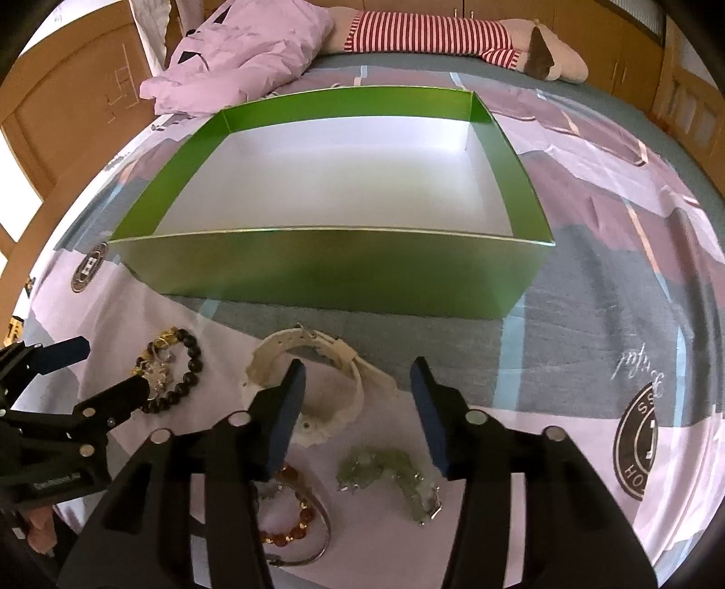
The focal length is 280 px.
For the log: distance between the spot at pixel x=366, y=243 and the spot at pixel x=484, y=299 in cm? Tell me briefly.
About 7.5 cm.
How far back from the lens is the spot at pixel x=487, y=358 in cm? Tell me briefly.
14.9 cm or so.
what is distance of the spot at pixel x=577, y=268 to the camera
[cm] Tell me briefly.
I'd estimate 17.0 cm.
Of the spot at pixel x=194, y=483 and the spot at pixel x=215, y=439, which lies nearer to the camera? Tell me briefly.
It's the spot at pixel x=215, y=439.
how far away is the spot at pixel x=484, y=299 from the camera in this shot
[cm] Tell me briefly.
14.3 cm, roughly.
